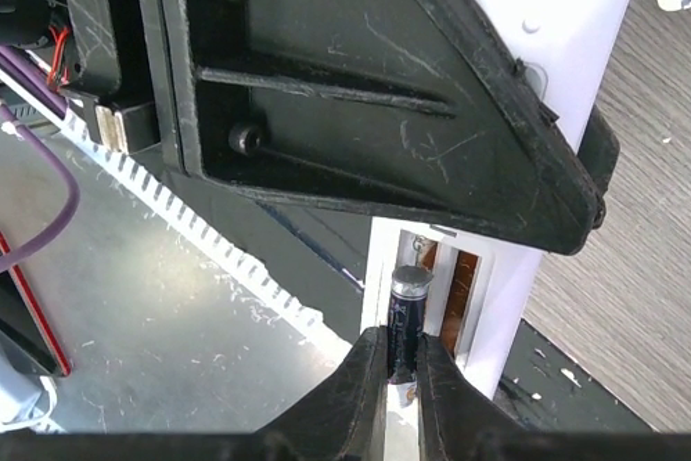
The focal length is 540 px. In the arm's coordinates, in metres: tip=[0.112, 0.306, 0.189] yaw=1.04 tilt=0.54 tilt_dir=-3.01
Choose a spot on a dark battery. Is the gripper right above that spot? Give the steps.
Dark battery: pixel (411, 280)
Going straight down, the gripper lands at: (517, 175)
Gap right in the image ≈ 0.006 m (as if seen from straight overhead; perspective puts the point's pixel left of the landing spot)
Gap up in the image ≈ 0.022 m (as if seen from straight overhead; perspective puts the point's pixel below the landing spot)
Image right, in the arm's axes = (cos(yaw), sin(yaw)) = (cos(1.04), sin(1.04)) = (0.506, 0.862)
Image up, in the arm's axes = (-sin(yaw), cos(yaw)) = (-0.862, 0.506)
Move = gap right × image right + gap up × image up = 0.006 × (0.506, 0.862) + 0.022 × (-0.862, 0.506) = (-0.016, 0.016) m
New position = tip + move = (0.112, 0.306) + (-0.016, 0.016) = (0.096, 0.322) m
Length of the move = √((-0.016)² + 0.016²) = 0.023 m
Lined up (within 0.02 m)? 0.023 ≥ 0.02, so no
